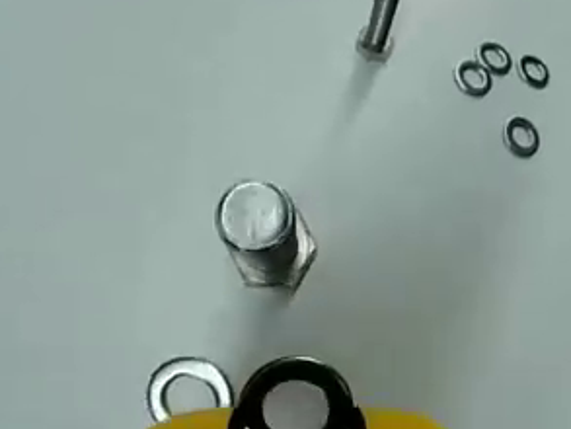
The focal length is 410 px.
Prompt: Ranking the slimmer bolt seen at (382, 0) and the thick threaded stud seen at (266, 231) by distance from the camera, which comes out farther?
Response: the slimmer bolt

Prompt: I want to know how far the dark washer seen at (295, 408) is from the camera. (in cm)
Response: 15.0 cm

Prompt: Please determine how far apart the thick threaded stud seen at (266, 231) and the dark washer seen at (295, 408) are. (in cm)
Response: 9.0 cm

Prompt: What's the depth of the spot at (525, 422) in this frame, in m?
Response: 0.144 m

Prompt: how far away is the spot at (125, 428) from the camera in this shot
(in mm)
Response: 149 mm

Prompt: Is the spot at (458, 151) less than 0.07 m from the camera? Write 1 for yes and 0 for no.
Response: 0

